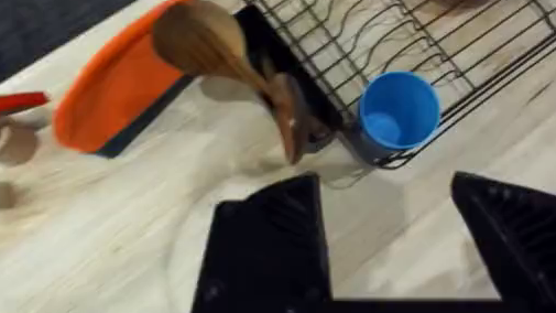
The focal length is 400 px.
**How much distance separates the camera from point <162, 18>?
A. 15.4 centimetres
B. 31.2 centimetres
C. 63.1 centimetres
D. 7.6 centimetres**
B

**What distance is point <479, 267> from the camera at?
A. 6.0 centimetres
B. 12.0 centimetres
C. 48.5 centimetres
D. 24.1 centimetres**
C

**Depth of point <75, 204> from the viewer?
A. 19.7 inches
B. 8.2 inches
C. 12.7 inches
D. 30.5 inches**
A

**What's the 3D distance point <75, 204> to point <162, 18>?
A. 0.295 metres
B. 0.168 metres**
A

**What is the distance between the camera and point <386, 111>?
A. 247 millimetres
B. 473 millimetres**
B

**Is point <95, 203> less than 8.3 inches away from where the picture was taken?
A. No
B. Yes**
A

